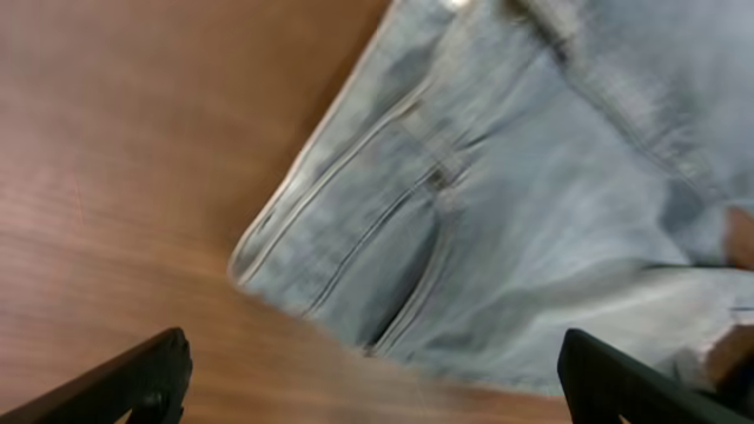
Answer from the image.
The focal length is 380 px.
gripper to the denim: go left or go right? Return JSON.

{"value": "right"}

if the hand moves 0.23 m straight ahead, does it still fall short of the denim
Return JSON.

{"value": false}

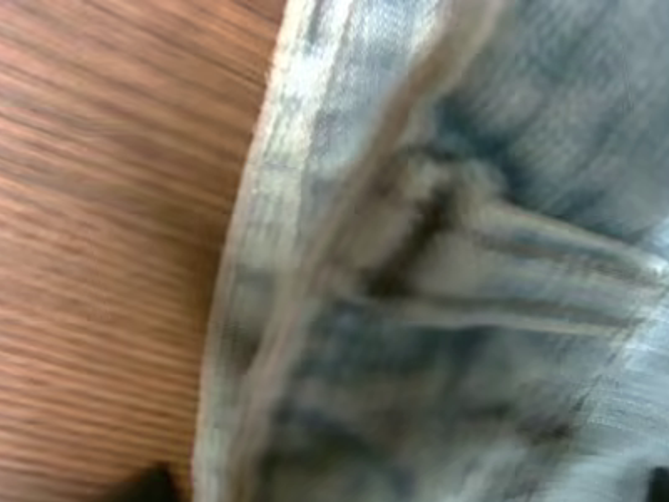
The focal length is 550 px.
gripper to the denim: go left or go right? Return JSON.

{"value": "right"}

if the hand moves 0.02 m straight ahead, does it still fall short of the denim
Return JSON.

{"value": true}

